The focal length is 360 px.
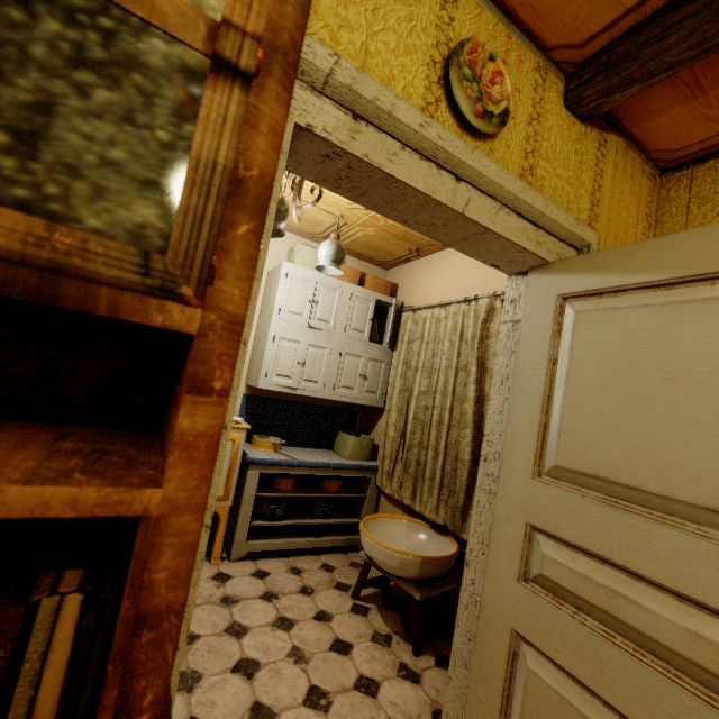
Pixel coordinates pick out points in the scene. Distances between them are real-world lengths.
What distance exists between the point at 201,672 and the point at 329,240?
2.52 metres

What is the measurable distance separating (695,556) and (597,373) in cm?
53

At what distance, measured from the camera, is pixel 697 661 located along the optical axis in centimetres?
87

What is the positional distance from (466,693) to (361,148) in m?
1.96

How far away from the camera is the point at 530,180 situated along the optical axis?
1396 millimetres

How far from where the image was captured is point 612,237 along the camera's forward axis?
170 cm

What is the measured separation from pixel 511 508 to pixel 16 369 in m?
1.48

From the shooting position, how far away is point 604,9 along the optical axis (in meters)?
1.24

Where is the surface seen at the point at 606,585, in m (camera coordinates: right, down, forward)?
(0.72, 0.66, 1.05)

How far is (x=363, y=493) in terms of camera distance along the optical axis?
11.3 ft

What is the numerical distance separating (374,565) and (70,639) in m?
2.29

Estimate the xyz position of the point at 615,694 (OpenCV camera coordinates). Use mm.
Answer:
(701, 919, 985)

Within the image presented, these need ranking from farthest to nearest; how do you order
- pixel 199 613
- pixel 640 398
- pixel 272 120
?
pixel 199 613 > pixel 640 398 > pixel 272 120

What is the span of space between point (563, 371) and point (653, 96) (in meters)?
1.28

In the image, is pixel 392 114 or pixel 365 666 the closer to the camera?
pixel 392 114

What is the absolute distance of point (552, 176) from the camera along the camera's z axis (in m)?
1.46

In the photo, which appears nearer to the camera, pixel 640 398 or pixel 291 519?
pixel 640 398

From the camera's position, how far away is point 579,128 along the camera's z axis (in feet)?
5.08

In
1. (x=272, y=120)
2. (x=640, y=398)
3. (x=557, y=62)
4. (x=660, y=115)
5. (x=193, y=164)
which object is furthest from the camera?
(x=660, y=115)

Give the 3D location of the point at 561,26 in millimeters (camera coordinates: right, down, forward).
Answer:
(736, -1215, 1312)

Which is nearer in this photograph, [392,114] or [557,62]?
[392,114]

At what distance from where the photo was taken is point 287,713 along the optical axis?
1.62 m

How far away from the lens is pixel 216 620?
6.99 ft
